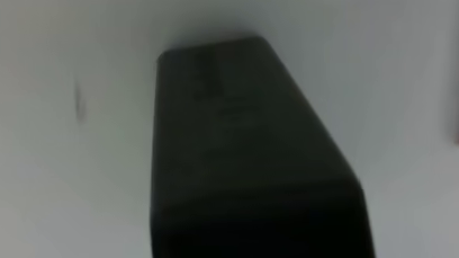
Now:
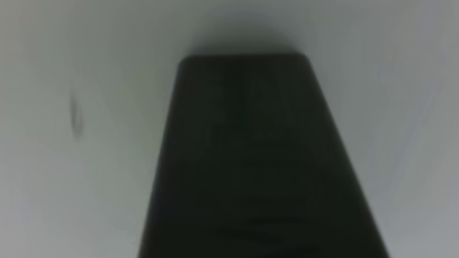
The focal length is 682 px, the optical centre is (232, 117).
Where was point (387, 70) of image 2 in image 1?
[347, 60]
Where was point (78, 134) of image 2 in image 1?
[80, 122]
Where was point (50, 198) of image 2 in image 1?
[54, 181]
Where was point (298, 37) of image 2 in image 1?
[271, 33]
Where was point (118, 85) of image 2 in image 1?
[116, 76]
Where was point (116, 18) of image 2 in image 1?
[114, 18]
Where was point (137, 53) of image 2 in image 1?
[132, 48]
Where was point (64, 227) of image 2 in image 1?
[67, 207]
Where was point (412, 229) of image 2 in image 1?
[374, 203]
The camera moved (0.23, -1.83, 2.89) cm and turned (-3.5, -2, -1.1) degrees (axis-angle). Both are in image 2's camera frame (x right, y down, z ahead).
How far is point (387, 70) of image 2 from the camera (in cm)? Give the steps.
In image 1: (347, 60)
Lens distortion: small
Without the rotation = (347, 60) rotated by (3.5, 2, 1.1) degrees = (374, 20)
Parallax in y = 20 - 70 = -50 px
Pixels from centre = 20 - 117 = -97 px
Depth = (focal length × move down - pixels from centre × move ahead) / parallax = (682 × (-1.83) - (-97) × 2.89) / (-50) = (-1248.06 - (-280.33)) / (-50) = -967.73 / (-50) = 19.4 cm
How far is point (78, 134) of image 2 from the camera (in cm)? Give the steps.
In image 1: (80, 122)
Lens distortion: small
Without the rotation = (80, 122) rotated by (3.5, 2, 1.1) degrees = (105, 78)
Parallax in y = 78 - 134 = -56 px
Pixels from centre = 78 - 117 = -39 px
Depth = (focal length × move down - pixels from centre × move ahead) / parallax = (682 × (-1.83) - (-39) × 2.89) / (-56) = (-1248.06 - (-112.71)) / (-56) = -1135.35 / (-56) = 20.3 cm
